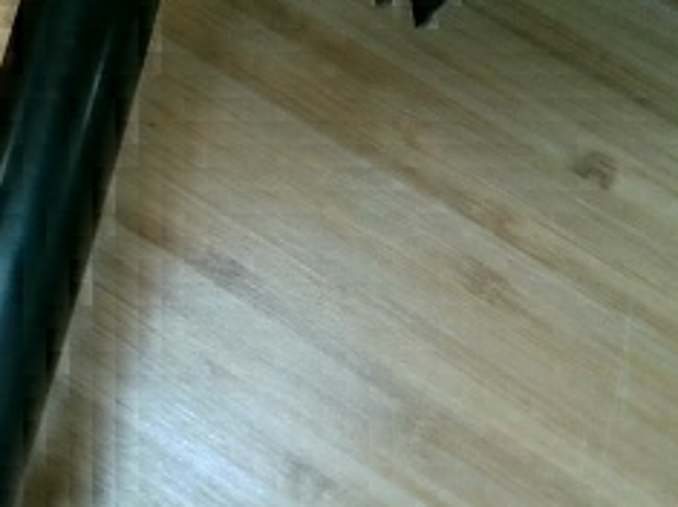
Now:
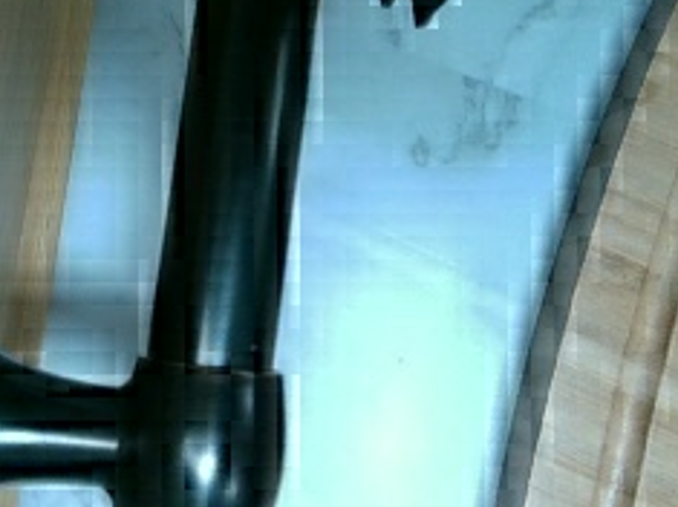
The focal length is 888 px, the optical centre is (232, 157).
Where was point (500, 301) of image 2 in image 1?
out of view
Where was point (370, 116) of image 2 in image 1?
out of view
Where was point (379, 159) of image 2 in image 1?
out of view
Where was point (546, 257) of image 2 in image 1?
out of view
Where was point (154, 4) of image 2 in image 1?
out of view
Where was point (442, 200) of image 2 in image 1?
out of view
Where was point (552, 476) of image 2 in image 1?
out of view
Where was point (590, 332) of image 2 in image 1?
out of view
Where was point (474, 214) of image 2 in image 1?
out of view
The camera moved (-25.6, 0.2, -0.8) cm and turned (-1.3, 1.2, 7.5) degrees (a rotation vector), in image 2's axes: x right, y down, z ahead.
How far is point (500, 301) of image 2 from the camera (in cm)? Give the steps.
In image 1: out of view, so can't triangulate
Estimated depth ≈ 23.2 cm
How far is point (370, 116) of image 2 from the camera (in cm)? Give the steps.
In image 1: out of view, so can't triangulate
Estimated depth ≈ 23.9 cm
